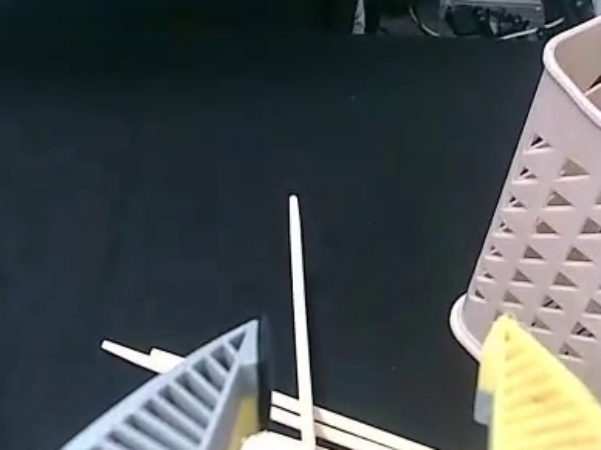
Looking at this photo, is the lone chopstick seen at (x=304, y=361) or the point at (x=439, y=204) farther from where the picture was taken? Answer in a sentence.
Between the lone chopstick seen at (x=304, y=361) and the point at (x=439, y=204), the greater distance from the camera belongs to the point at (x=439, y=204).
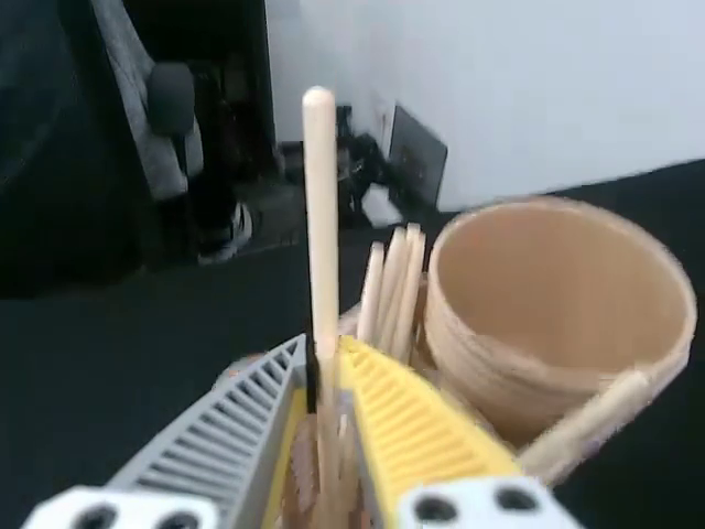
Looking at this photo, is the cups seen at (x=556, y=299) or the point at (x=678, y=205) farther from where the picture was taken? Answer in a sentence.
Between the cups seen at (x=556, y=299) and the point at (x=678, y=205), the greater distance from the camera belongs to the point at (x=678, y=205).
